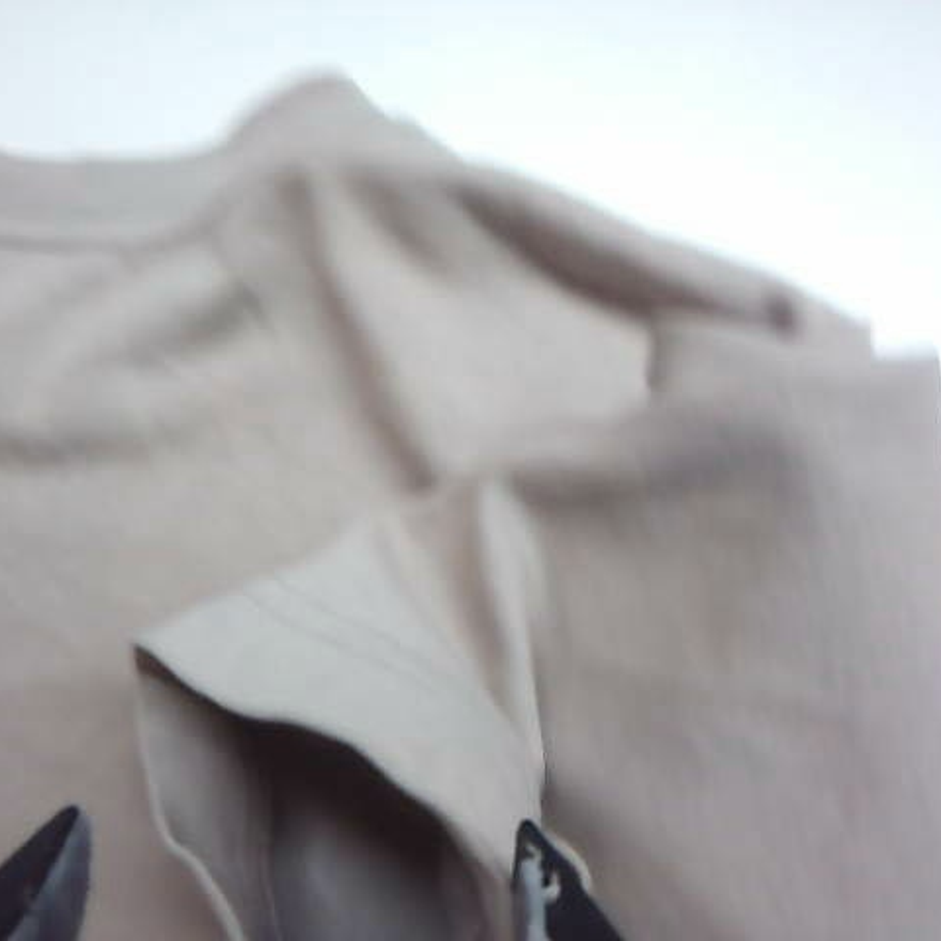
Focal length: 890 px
Operator: How far must I push the gripper forward so the fingertips line up with the T-shirt at (300, 498)? Use inches.
Robot: 4.1
Operator: Is the gripper's aim off the T-shirt at (300, 498) by no more than 0.5 inches? Answer yes or no.
Robot: no
